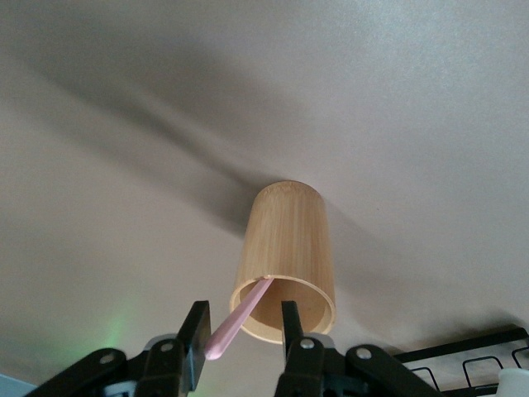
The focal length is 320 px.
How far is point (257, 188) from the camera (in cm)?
32.3
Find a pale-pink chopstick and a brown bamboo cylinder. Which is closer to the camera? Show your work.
Pale-pink chopstick: at (240, 318), depth ≈ 16.1 cm
Brown bamboo cylinder: at (288, 240), depth ≈ 24.0 cm
Depths: 16.1 < 24.0
Answer: pale-pink chopstick
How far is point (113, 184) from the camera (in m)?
0.340
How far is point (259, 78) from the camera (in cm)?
26.2
